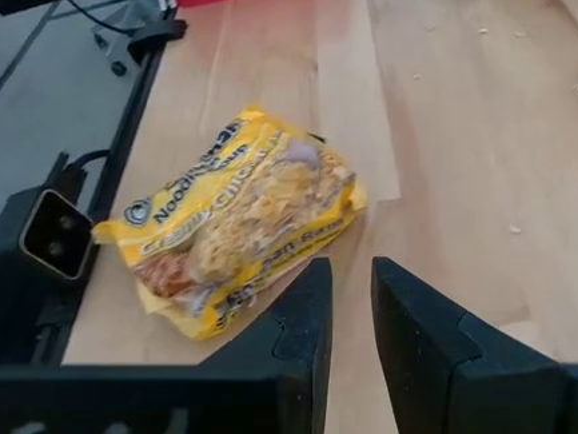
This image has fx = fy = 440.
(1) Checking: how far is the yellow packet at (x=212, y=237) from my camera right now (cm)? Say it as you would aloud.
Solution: twenty-one centimetres
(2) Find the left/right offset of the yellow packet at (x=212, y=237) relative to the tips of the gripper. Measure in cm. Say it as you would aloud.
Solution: left by six centimetres
